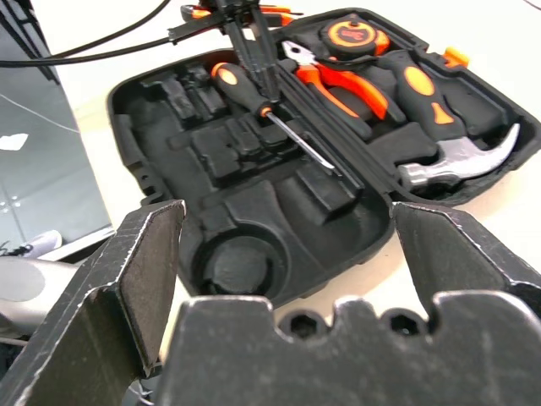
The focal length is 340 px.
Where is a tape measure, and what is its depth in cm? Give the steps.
Location: (350, 38)
Opposite edges: (323, 40), (382, 32)
Size in the image = √((382 − 323)² + (40 − 32)²) = 60 px
Actual size ≈ 6.1 cm
Depth = focal length × actual size / size in the image = 340 × 6.1 / 60 = 34.6 cm
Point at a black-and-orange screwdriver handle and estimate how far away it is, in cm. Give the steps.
Location: (421, 101)
Opposite edges: (404, 110), (436, 86)
Size in the image = √((436 − 404)² + (110 − 86)²) = 40 px
Actual size ≈ 3.4 cm
Depth = focal length × actual size / size in the image = 340 × 3.4 / 40 = 28.9 cm
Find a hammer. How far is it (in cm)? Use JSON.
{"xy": [462, 161], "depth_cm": 23.1}
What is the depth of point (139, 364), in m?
0.067
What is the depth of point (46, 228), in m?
1.148
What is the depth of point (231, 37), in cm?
27.7
